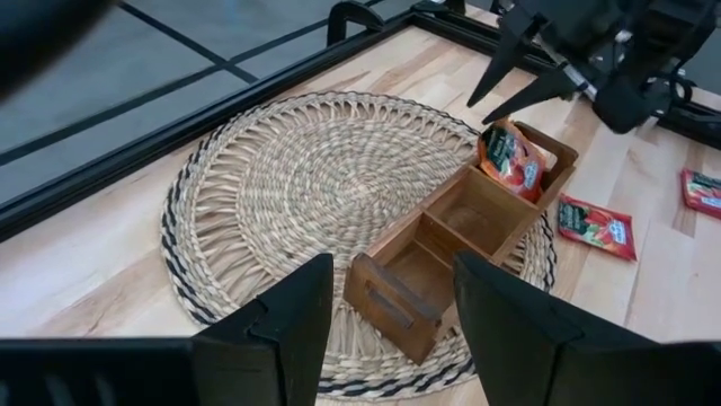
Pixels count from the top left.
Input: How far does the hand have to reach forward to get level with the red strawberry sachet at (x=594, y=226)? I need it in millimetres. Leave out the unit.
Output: 249
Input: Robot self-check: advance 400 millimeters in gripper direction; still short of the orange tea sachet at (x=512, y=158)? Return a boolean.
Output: False
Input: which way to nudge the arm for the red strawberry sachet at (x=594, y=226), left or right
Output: right
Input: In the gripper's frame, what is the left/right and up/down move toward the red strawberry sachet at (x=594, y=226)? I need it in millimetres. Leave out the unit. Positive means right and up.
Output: (228, -91)
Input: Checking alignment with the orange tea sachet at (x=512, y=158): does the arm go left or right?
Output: right
